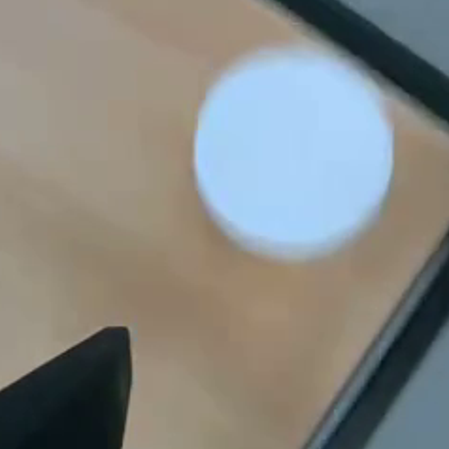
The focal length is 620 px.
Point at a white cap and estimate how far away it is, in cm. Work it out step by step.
Location: (295, 151)
Edges: (294, 51), (294, 253)
Span in the image = 253 - 51 = 202 px
Physical span ≈ 4.4 cm
Distance from the camera = focal length · physical span / span in the image = 620 · 4.4 / 202 = 13.5 cm
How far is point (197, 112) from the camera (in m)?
0.198
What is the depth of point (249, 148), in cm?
13.6
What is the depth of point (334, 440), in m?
0.173
